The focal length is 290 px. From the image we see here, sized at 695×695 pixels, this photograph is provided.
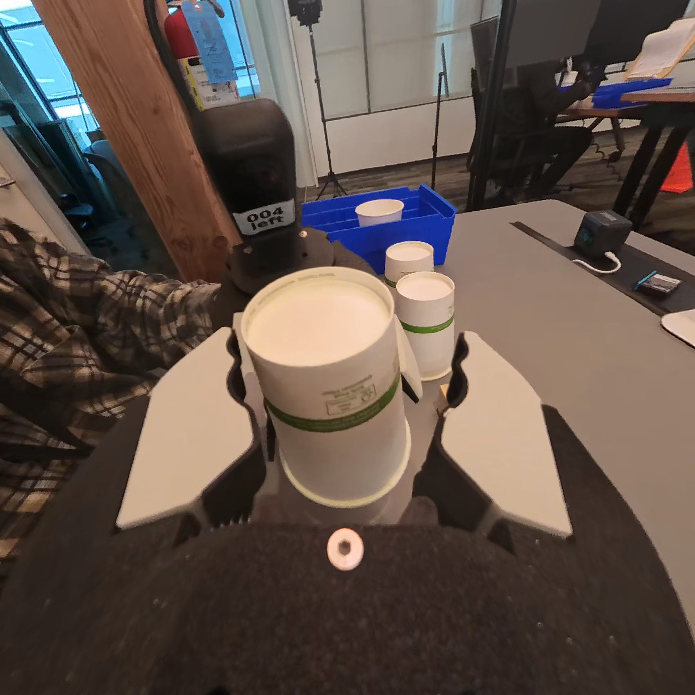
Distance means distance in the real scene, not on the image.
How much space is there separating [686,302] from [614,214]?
20.3 cm

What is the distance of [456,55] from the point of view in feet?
13.13

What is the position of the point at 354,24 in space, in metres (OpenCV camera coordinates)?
(0.085, -4.121, 3.715)

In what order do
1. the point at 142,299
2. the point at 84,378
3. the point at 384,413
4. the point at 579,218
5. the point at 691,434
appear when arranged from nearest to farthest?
the point at 384,413, the point at 691,434, the point at 84,378, the point at 142,299, the point at 579,218

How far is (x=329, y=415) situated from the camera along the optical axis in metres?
0.12

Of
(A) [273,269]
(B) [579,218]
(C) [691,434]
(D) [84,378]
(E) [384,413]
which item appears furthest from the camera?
(B) [579,218]

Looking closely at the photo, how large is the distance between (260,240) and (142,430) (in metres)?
0.17

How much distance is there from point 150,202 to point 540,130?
2.52 m

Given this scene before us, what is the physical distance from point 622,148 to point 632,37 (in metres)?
1.01

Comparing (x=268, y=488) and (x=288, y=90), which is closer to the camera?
(x=268, y=488)

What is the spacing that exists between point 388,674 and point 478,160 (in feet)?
5.00

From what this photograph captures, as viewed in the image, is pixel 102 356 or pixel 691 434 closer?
pixel 691 434

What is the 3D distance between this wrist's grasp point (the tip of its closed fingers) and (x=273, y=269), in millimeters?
86

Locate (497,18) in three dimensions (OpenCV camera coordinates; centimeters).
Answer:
(72.4, -158.8, 140.7)

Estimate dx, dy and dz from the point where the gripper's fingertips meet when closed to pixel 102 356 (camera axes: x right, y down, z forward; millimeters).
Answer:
(-308, 20, 223)

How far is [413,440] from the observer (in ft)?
1.01

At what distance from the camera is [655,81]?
5.506 ft

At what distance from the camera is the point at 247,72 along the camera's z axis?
366.1 cm

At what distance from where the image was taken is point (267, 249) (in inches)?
8.09

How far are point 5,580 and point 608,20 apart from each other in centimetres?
529.8

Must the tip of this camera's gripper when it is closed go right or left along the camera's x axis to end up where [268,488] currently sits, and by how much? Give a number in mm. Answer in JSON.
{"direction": "left", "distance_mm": 78}

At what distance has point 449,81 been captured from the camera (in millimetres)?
4174

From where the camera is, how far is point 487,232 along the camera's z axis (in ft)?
2.19

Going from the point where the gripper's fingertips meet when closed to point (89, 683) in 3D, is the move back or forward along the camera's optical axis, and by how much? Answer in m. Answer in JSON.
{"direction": "back", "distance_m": 0.107}

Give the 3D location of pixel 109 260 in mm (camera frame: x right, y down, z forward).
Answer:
(-2295, -836, 2812)

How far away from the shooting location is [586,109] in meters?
1.85

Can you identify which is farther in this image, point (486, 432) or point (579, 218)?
point (579, 218)
